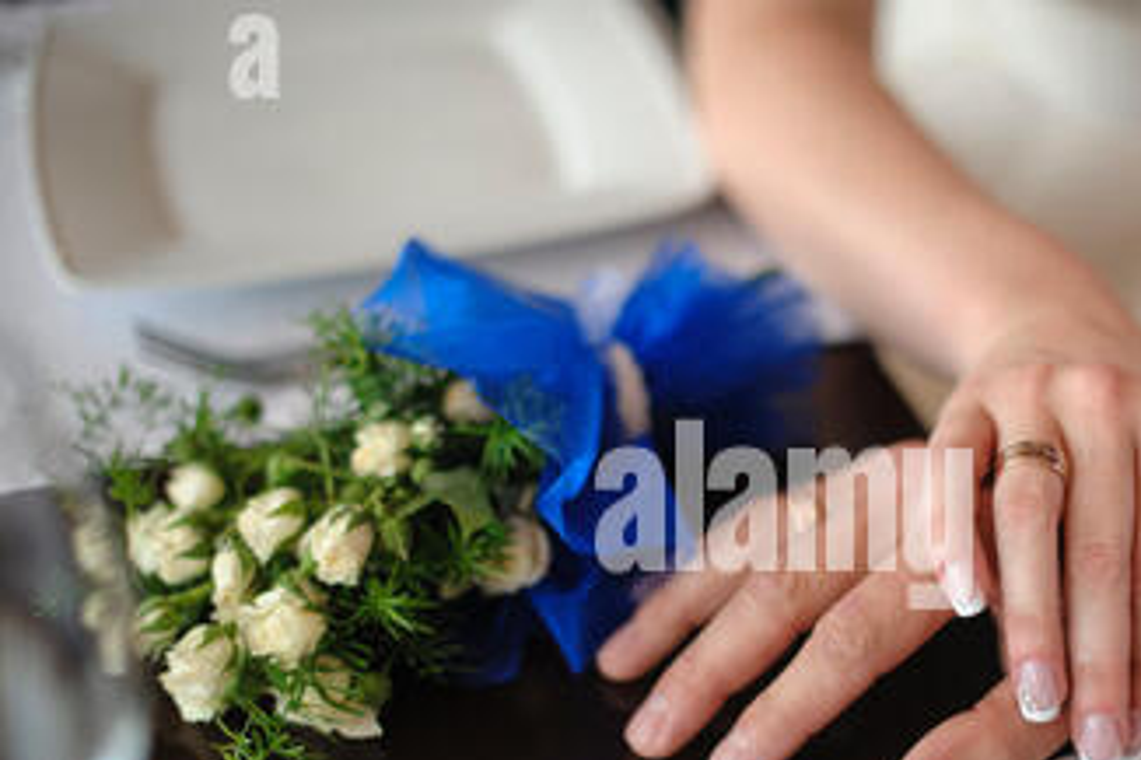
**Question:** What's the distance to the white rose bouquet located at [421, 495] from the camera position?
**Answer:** 618 millimetres

